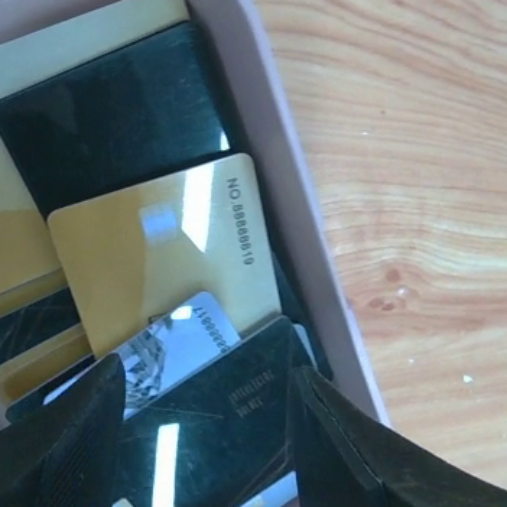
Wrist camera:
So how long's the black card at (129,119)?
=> approx. 5.4 centimeters
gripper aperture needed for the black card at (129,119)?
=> approx. 3.0 centimeters
